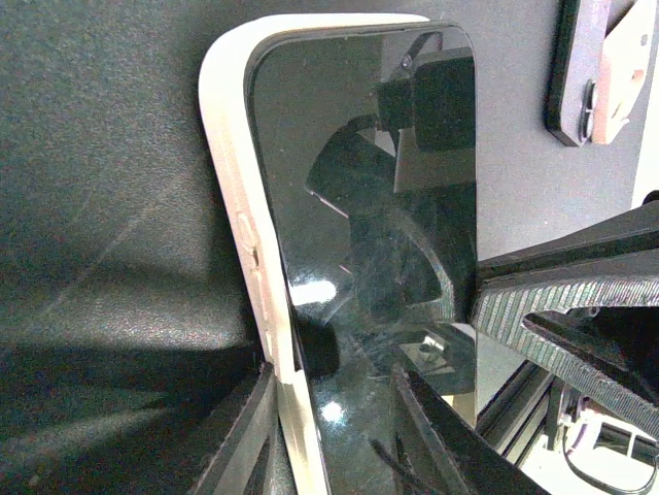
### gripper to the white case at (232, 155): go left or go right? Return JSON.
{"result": "left"}

